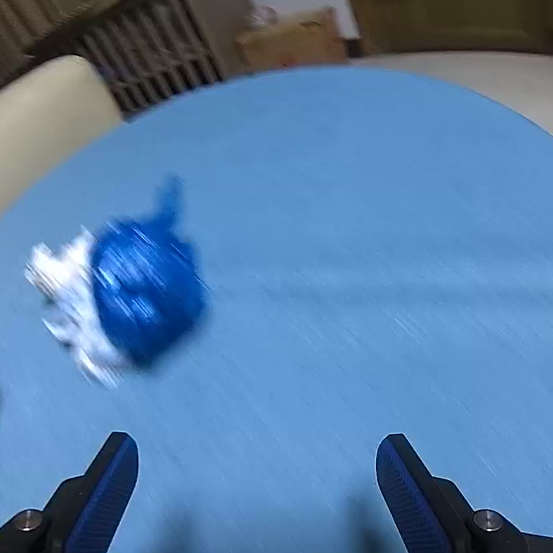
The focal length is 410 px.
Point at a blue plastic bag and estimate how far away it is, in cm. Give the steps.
Position in the image: (148, 290)
Opposite edges: (93, 287), (195, 263)
Apparent size = √((195 - 93)² + (287 - 263)²) = 105 px
True size ≈ 6.2 cm
Depth = focal length · true size / apparent size = 410 · 6.2 / 105 = 24.2 cm
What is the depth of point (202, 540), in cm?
17.1
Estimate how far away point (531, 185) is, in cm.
21.8
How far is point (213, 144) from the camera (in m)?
0.41
